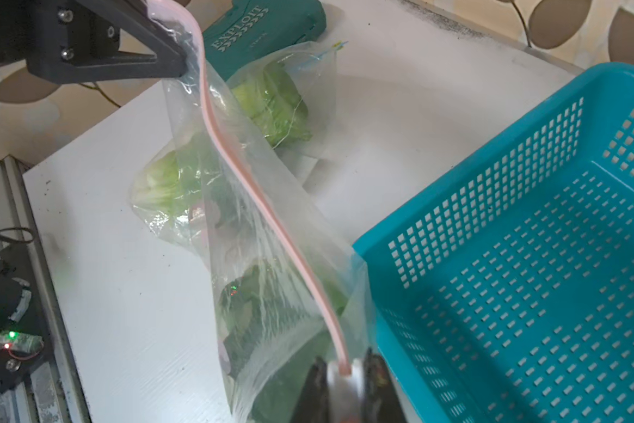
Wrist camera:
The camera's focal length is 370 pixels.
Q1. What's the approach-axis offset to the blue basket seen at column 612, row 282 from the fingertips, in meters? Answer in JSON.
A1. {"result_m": 0.214}

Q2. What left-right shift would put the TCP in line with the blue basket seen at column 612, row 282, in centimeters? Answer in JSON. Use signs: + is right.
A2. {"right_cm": 26.2}

